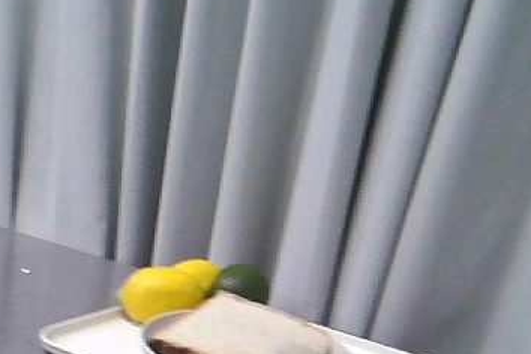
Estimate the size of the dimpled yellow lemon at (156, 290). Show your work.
Physical size ≈ 8.0 cm
Endpoints: (121, 300), (194, 280)
Size in pixels = √((194 − 121)² + (300 − 280)²) = 76 px
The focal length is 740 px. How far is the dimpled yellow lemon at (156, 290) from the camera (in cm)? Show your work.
Depth = focal length × physical size / size in pixels = 740 × 8.0 / 76 = 77.9 cm
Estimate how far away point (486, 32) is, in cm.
72.1
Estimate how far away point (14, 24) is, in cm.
110.1
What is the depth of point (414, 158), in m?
0.785
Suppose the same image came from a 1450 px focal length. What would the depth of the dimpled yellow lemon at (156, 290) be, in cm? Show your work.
Depth = focal length × physical size / size in pixels = 1450 × 8.0 / 76 = 152.6 cm
